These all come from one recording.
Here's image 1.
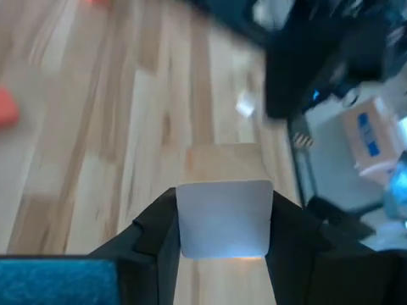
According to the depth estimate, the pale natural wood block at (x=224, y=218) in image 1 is 8.7 cm from the camera.
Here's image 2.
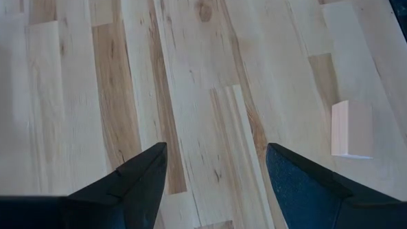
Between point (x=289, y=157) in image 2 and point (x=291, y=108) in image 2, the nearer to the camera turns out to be point (x=289, y=157) in image 2.
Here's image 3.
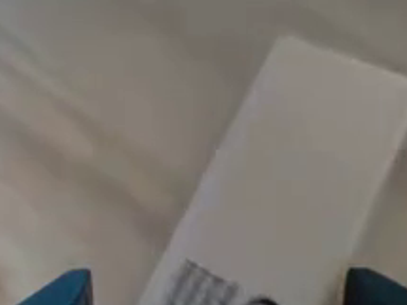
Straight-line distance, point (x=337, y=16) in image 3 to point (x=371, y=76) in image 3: 2.7 cm.
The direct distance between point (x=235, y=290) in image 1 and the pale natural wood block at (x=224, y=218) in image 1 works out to 27.3 cm.
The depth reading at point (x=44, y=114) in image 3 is 14.7 cm.
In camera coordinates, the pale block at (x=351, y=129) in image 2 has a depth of 23.5 cm.
